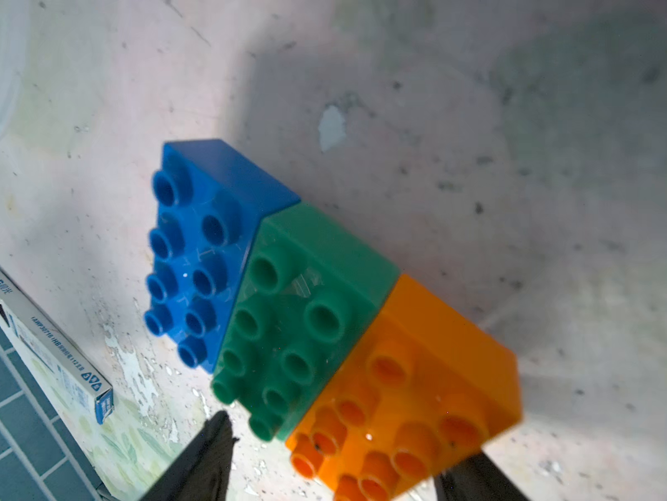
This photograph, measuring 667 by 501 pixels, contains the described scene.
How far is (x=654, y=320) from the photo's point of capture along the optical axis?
7.0cm

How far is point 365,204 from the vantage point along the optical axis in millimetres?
92

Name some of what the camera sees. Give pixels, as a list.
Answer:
- orange brick (417, 368)

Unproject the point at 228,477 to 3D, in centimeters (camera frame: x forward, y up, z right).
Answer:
(8.9, -6.9, -3.5)

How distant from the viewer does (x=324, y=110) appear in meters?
0.088

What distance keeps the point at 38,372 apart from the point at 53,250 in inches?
11.73

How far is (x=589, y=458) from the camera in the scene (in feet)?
0.285

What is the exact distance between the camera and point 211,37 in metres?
0.097

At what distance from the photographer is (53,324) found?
0.908 feet

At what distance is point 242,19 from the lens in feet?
0.297

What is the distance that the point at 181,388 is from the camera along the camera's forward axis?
196mm

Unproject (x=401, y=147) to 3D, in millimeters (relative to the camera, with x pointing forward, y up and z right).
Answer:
(82, 27, 19)

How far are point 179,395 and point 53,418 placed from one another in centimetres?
44.9

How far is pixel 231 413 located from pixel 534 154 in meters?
0.193

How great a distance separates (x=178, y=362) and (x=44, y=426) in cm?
47.8

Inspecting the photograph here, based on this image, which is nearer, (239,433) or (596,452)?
(596,452)

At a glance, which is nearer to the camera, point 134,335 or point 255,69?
point 255,69

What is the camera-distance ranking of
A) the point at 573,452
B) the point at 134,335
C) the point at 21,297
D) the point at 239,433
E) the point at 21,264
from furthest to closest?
the point at 21,297 > the point at 21,264 > the point at 134,335 > the point at 239,433 > the point at 573,452
